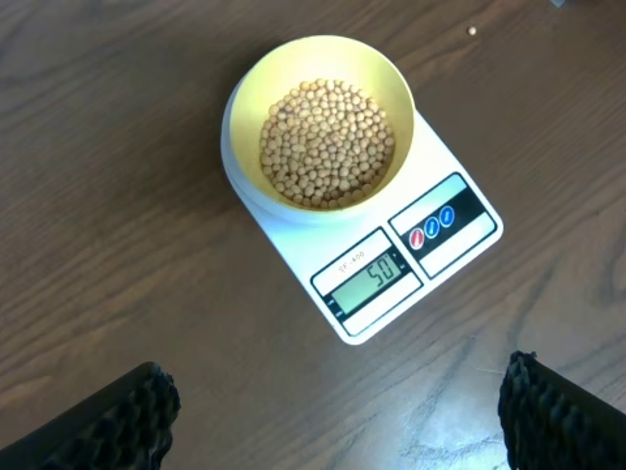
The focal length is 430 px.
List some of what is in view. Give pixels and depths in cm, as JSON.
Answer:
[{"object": "beans", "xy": [325, 141], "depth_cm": 30.4}, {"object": "bowl", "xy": [399, 92], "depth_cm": 27.6}, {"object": "scale", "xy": [290, 242], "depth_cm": 31.7}]

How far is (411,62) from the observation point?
360 millimetres

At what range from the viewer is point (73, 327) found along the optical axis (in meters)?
0.346

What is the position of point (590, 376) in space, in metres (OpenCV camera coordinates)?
(0.211, 0.108, 0.308)

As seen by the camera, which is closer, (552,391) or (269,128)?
(552,391)

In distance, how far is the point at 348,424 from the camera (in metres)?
0.316

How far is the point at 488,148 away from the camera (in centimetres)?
34.2

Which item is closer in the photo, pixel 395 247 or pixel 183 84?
pixel 395 247

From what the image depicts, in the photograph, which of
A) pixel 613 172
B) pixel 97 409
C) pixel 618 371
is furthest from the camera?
pixel 613 172

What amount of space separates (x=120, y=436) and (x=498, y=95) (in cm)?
36.6

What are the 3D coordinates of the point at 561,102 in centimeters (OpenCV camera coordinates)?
(21.0, -11.2, 34.4)

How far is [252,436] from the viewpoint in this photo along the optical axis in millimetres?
321

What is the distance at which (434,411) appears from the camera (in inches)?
12.29

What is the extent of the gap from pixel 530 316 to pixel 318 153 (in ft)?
0.671

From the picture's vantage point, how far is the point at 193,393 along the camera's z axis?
33.0 centimetres

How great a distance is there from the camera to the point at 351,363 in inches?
12.72

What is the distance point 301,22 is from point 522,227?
258mm

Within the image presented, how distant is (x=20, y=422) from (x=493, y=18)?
1.670ft
